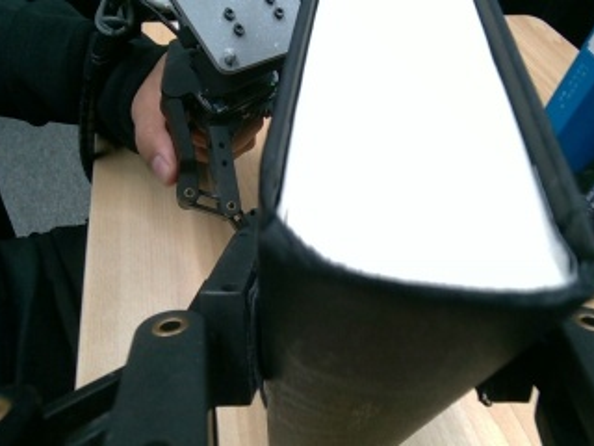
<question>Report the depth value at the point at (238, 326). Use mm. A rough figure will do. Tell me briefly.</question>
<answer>Depth: 73mm.</answer>
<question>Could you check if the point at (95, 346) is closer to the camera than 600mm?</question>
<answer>yes</answer>
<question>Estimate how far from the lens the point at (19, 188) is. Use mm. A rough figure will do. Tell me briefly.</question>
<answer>Depth: 1160mm.</answer>
